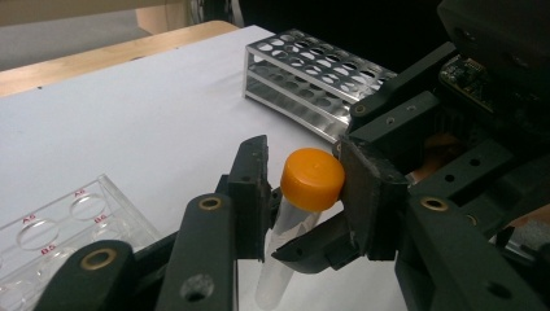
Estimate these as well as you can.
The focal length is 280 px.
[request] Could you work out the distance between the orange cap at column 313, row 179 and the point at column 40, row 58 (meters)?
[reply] ~2.114 m
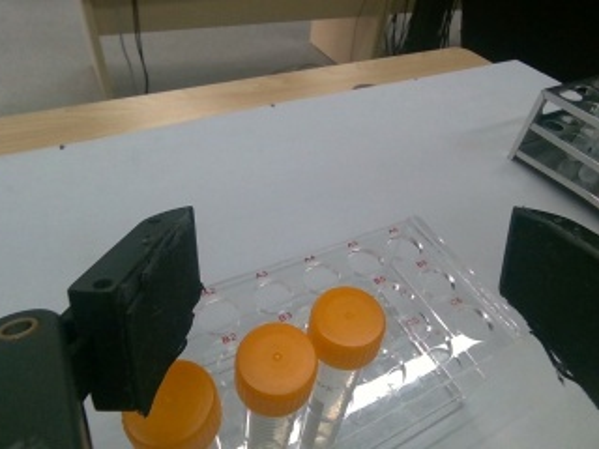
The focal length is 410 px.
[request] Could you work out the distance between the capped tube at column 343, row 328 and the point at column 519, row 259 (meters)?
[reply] ~0.046 m
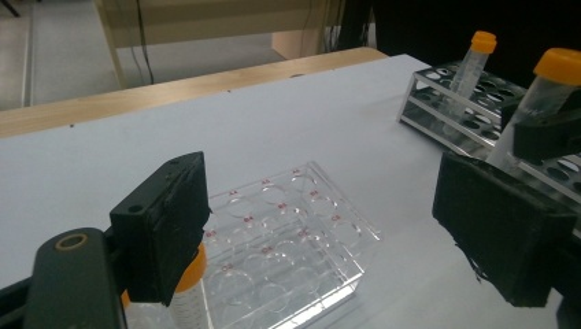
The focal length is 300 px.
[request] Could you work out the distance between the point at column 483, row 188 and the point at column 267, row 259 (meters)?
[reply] ~0.115 m
